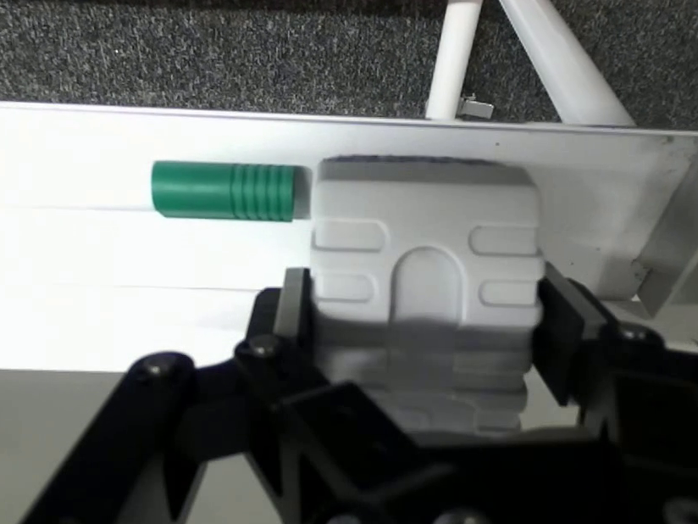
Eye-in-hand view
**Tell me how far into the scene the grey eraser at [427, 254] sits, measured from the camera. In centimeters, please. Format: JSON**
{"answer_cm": 16}

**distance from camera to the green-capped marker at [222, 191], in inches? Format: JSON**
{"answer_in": 7}

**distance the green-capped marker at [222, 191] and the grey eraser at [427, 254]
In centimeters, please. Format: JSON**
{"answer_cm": 6}

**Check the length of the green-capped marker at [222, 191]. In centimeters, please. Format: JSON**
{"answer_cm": 4}

